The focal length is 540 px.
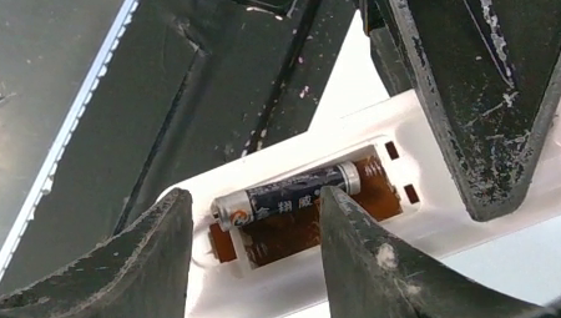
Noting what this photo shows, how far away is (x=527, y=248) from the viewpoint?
0.334 m

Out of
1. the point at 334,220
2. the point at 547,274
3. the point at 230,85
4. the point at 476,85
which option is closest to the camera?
the point at 334,220

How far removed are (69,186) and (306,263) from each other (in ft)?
0.825

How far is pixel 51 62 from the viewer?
381 mm

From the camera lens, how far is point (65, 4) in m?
0.393

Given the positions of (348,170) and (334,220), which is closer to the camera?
(334,220)

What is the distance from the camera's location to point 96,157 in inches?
14.22

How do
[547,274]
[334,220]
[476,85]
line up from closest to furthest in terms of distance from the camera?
[334,220] → [476,85] → [547,274]

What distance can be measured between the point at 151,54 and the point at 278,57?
91 millimetres

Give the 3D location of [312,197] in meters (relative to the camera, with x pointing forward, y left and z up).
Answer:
(0.157, -0.009, -0.011)

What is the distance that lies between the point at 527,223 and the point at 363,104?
219 mm

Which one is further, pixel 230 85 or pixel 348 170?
pixel 230 85

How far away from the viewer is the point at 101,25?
1.271 ft

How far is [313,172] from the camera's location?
0.158 meters

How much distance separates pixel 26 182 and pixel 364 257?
0.326 metres

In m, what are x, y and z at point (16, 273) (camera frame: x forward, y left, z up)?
(0.345, 0.173, -0.075)

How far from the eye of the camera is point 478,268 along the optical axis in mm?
333

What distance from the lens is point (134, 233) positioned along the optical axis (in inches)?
4.17

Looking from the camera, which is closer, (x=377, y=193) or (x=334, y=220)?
(x=334, y=220)

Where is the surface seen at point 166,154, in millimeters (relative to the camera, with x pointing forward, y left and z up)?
(361, 78, 3)

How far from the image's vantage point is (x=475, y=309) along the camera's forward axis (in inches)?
2.70

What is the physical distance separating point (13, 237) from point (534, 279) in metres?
0.331

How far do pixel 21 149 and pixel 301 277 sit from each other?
284 mm
